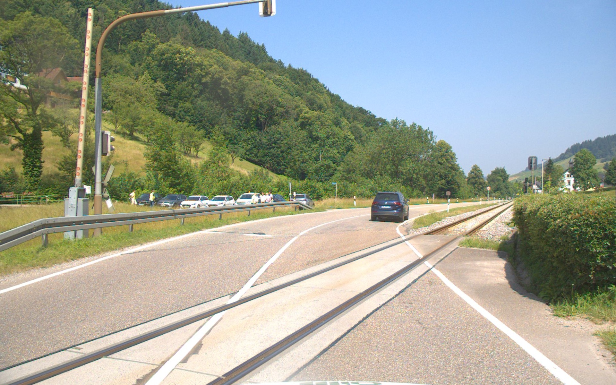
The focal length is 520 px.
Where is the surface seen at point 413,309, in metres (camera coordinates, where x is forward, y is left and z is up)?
(6.63, -1.28, -1.46)

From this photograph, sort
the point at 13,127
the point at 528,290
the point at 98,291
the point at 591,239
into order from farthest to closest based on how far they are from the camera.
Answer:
the point at 13,127
the point at 528,290
the point at 98,291
the point at 591,239

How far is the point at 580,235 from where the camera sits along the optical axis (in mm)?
6660

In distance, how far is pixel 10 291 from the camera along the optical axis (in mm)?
7315

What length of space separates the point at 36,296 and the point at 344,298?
419 centimetres

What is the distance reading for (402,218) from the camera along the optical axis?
28184mm

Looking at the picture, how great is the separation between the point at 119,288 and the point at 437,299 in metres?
4.54

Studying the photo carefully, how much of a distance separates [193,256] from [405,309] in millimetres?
5608

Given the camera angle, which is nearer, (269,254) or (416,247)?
(269,254)

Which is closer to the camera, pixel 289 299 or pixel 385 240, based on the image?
pixel 289 299

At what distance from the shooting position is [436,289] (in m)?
7.92

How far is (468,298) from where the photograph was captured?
7.31 meters

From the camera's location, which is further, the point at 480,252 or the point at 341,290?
the point at 480,252

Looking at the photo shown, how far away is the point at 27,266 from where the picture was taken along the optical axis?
29.2ft

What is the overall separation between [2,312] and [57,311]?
0.60 metres

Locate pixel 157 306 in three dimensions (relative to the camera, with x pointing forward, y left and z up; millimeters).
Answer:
(6567, 1968, -1418)

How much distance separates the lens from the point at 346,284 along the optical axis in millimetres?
8238

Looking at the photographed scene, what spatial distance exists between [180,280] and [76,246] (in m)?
3.87

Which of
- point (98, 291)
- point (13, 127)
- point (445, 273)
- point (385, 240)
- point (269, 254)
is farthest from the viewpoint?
point (13, 127)

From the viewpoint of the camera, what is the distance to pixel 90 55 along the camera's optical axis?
1277 centimetres

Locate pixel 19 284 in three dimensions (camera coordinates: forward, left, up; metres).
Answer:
(7.78, 4.40, -1.36)

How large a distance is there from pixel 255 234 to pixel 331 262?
6.03 meters

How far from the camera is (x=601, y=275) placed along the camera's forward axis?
6.77 metres
